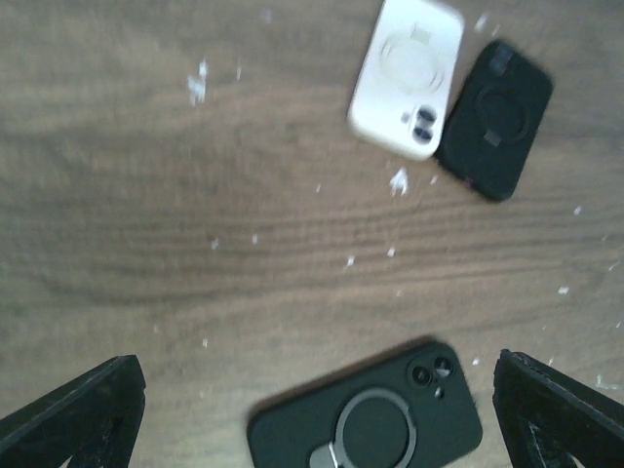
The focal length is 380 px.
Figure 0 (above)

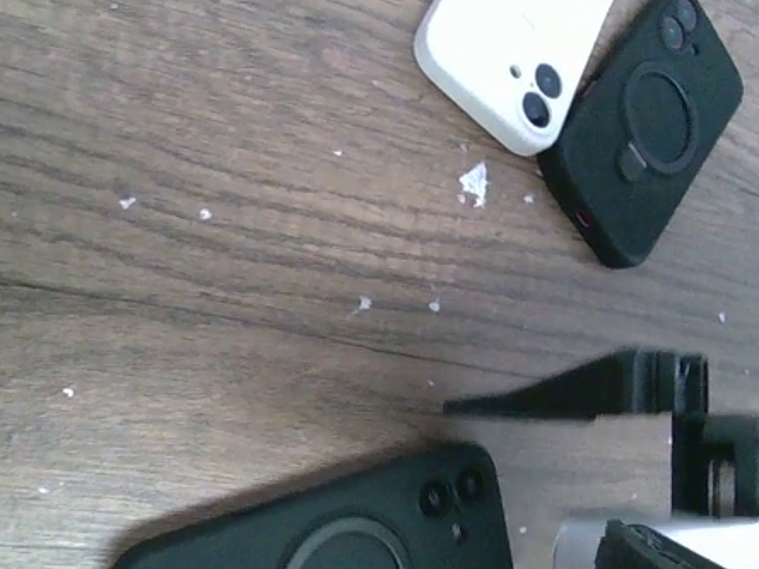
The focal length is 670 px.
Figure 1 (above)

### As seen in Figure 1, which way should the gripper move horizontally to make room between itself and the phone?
left

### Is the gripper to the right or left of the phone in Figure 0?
left

